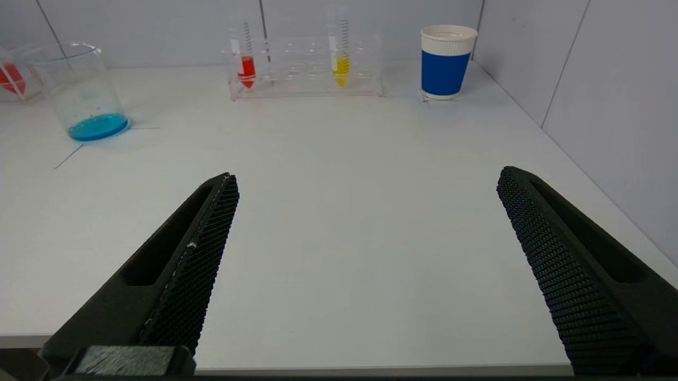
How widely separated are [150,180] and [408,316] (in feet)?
0.999

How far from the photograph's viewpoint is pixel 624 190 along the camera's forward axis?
1.035 ft

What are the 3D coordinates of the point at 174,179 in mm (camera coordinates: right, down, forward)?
(-183, -17, 376)

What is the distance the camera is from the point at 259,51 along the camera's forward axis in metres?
0.662

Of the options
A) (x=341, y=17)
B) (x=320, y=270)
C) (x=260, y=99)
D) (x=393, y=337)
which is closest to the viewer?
(x=393, y=337)

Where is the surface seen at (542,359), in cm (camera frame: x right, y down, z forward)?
(12.4, 10.2, 21.1)

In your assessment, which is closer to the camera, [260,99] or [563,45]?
[563,45]

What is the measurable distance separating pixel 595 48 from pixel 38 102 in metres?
0.774

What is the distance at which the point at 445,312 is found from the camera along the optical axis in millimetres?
239

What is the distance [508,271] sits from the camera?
0.873 feet

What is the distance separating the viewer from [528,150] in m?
0.404

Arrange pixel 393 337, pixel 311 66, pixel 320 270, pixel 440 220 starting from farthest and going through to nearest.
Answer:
pixel 311 66, pixel 440 220, pixel 320 270, pixel 393 337

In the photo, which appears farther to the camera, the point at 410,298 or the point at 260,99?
the point at 260,99

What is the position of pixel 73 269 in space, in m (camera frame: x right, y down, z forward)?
(-0.217, 0.061, 0.278)

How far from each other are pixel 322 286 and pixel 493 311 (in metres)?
0.123

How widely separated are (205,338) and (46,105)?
550 millimetres

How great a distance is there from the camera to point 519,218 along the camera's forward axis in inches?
4.37

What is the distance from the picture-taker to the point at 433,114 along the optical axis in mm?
485

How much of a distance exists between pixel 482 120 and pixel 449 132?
0.059 metres

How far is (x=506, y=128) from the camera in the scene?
0.447 meters

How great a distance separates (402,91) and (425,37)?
0.301 feet

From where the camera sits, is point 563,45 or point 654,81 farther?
point 563,45

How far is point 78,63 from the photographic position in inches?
15.68
